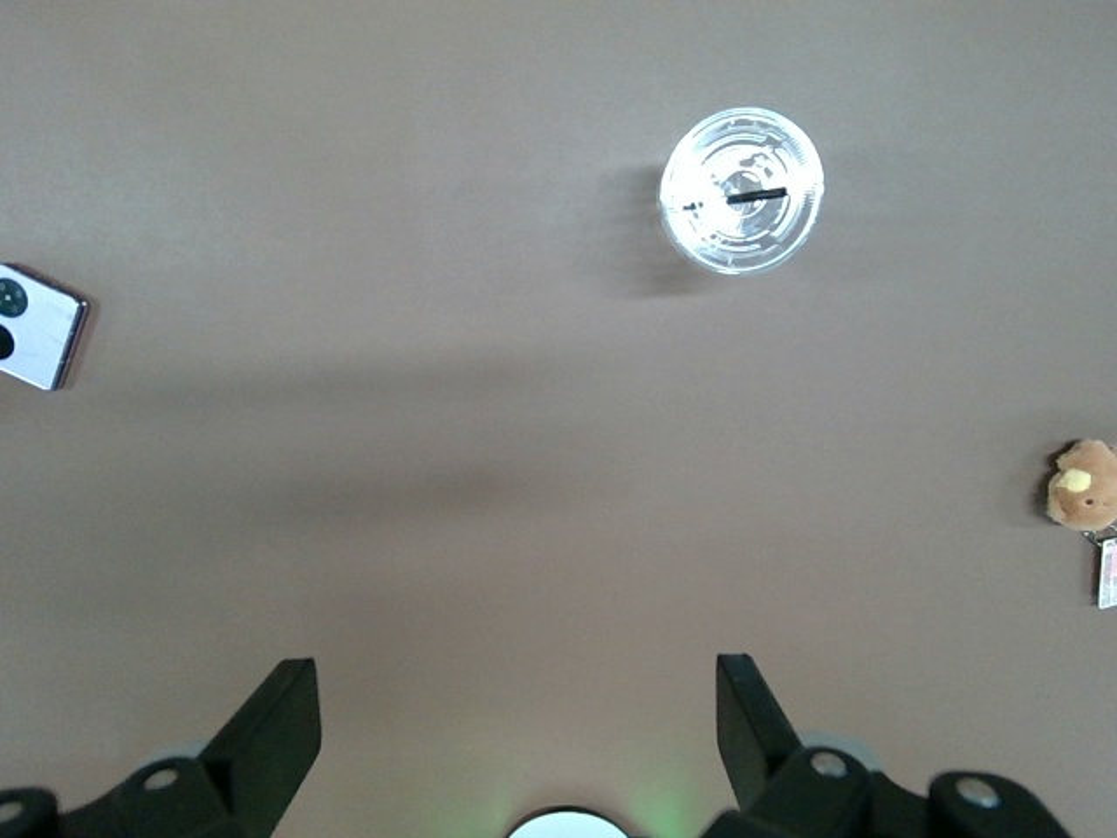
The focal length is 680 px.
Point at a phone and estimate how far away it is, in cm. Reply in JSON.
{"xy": [41, 313], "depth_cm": 56.0}
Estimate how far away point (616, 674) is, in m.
0.644
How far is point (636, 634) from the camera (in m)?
0.633
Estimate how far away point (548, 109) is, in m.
0.525
